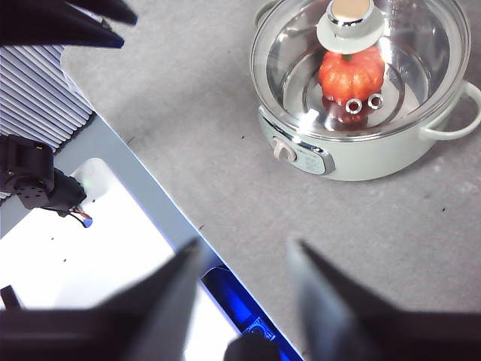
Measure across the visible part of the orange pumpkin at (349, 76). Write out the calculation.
Real size ≈ 7.9 cm
Endpoints: (318, 80), (383, 72)
Size in pixels = √((383 - 318)² + (80 - 72)²) = 65 px
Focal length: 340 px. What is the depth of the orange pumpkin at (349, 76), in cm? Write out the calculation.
Distance = focal length × real size / size in pixels = 340 × 7.9 / 65 = 41.3 cm
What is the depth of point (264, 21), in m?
0.45
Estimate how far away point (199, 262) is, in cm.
11.9
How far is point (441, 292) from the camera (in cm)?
40.1
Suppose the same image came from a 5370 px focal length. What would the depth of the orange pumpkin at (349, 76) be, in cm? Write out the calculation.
Distance = focal length × real size / size in pixels = 5370 × 7.9 / 65 = 652.7 cm
